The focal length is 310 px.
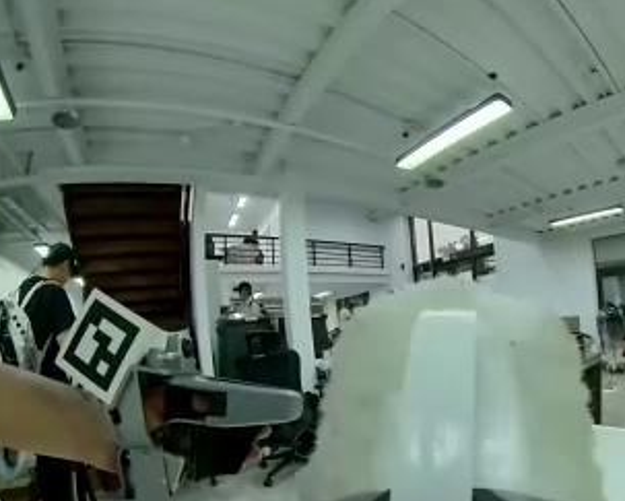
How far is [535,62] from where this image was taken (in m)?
1.795

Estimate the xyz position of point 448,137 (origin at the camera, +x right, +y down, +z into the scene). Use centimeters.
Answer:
(97.9, -93.3, 230.6)

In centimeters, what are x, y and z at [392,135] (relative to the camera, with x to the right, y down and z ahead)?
(67.9, -109.7, 290.8)

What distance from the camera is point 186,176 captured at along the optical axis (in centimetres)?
318.4

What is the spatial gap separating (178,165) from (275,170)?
947 mm

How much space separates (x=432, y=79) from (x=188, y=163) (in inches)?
86.49

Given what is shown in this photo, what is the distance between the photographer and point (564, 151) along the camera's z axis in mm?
2691

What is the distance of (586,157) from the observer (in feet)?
8.782

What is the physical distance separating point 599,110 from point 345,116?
210.9 cm

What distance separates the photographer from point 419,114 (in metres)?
2.592

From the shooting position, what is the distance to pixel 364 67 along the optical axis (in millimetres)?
2190

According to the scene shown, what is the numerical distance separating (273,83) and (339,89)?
0.480 m

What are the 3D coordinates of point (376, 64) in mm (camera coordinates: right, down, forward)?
(352, -1317, 2159)

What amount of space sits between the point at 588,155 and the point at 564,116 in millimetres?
997

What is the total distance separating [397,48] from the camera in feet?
6.535

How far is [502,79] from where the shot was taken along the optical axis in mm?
2030

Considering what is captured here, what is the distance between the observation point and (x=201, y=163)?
316.9cm
